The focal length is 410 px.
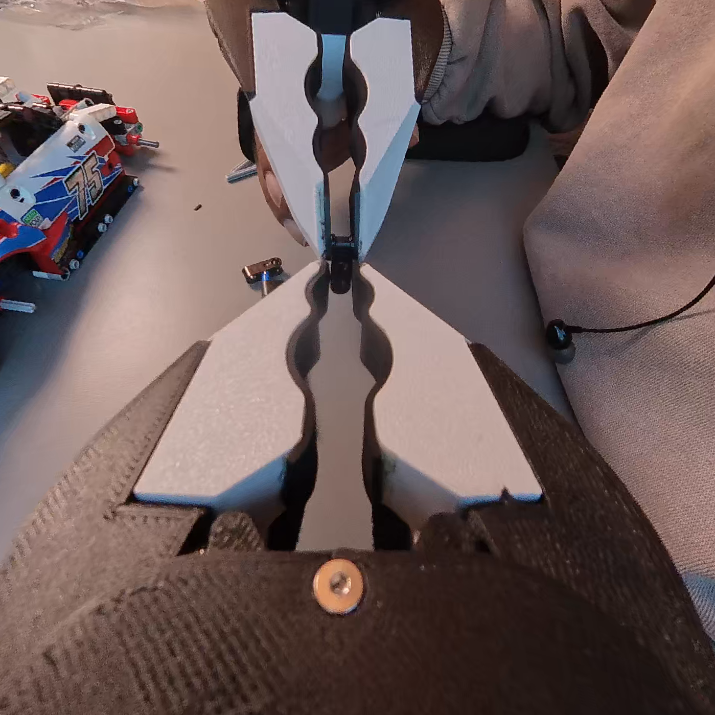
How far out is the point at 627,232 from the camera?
202mm

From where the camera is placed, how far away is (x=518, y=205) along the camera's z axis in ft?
0.974

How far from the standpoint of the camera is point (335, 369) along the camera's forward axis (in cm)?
21.2

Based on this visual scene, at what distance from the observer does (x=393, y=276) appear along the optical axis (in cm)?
24.9

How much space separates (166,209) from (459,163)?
22.7 cm

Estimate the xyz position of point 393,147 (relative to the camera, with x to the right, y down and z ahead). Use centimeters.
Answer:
(1.3, -7.7, 14.1)

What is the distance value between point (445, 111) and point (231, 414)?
0.975 ft

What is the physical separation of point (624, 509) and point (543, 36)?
338 mm

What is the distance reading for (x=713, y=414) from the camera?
161 millimetres

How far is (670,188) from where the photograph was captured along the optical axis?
7.27 inches

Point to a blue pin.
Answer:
[266,278]

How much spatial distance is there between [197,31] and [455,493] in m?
0.546

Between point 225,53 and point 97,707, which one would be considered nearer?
point 97,707

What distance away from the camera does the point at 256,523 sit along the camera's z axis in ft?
0.244

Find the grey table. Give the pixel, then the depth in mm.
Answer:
(169, 345), 209 mm

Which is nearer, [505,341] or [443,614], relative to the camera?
[443,614]

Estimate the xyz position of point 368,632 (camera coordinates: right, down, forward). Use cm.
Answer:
(0.1, 3.0, 5.1)

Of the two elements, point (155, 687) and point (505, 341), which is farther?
point (505, 341)

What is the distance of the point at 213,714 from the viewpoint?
0.045 m

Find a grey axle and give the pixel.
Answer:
[241, 170]
